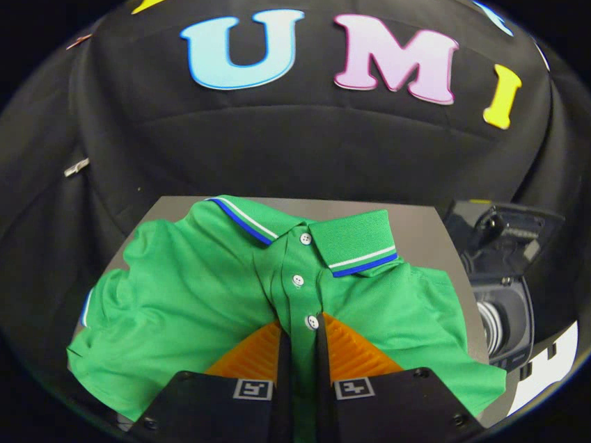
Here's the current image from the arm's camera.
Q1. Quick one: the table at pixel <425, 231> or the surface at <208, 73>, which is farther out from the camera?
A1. the surface at <208, 73>

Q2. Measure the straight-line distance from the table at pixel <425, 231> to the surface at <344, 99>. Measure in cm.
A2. 51.2 centimetres

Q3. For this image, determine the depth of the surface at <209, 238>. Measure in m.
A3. 0.196 metres

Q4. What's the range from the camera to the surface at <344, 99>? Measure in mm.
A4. 545 millimetres

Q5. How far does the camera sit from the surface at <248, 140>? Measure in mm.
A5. 644 millimetres

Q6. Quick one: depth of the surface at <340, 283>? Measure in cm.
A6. 16.3 centimetres

